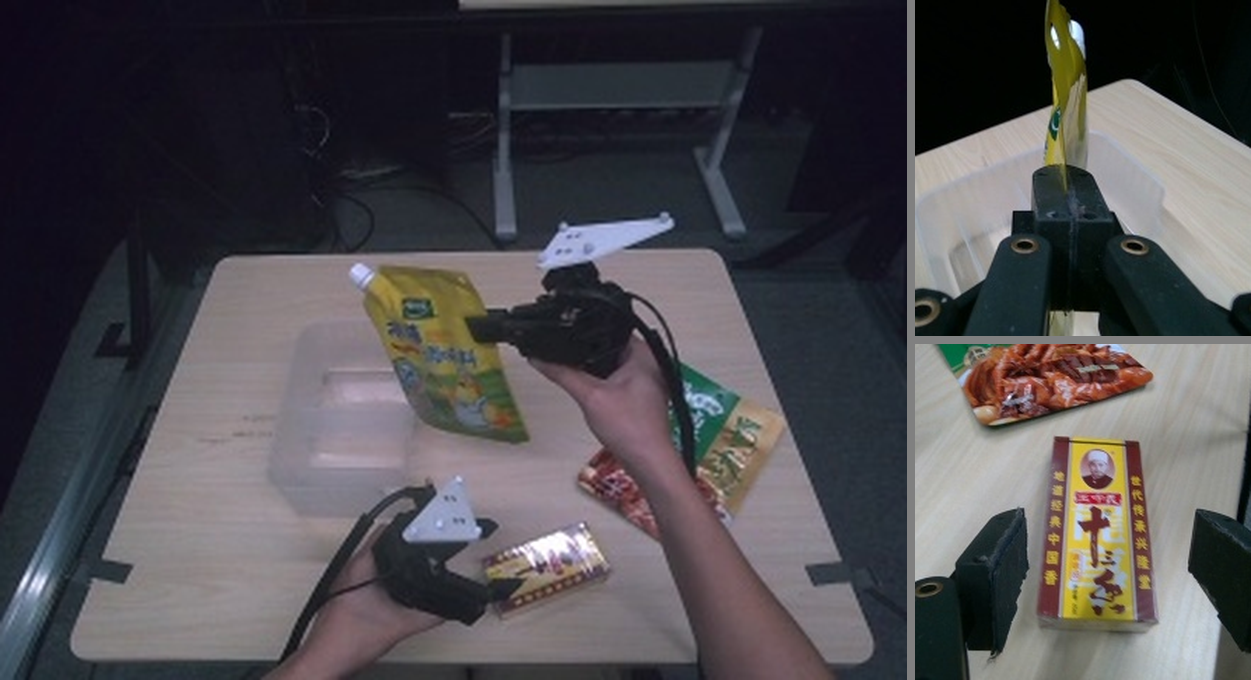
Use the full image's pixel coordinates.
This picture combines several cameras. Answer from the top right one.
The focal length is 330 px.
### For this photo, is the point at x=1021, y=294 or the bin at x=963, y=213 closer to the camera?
The point at x=1021, y=294

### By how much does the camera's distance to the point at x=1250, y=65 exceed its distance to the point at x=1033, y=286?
Approximately 1286 mm

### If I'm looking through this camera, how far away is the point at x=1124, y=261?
Approximately 69 mm

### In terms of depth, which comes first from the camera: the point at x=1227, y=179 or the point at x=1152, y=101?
The point at x=1227, y=179

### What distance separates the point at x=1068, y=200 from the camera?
Approximately 90 mm

